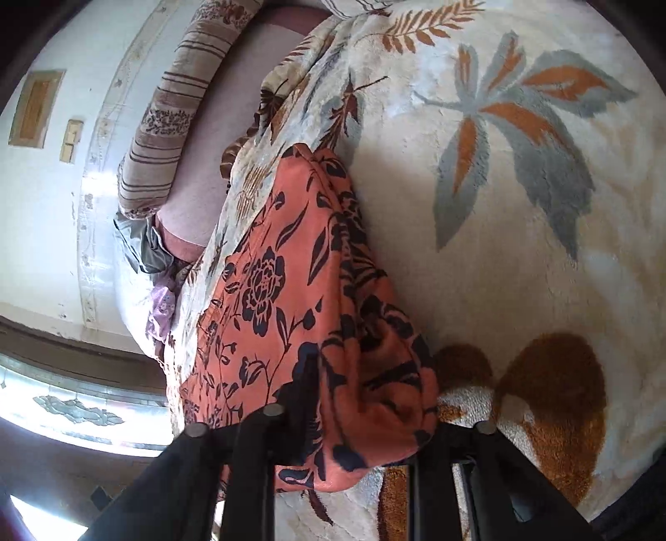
### distance camera point <194, 249>
Roughly 0.652 m.

### I want to know how far point <342, 433> is from the camera.
Roughly 0.069 m.

### Find the depth of point <329, 269>.
Roughly 0.118 m.

### Tell me the distance between point <422, 454> and point <194, 249>.
Roughly 0.759 m.

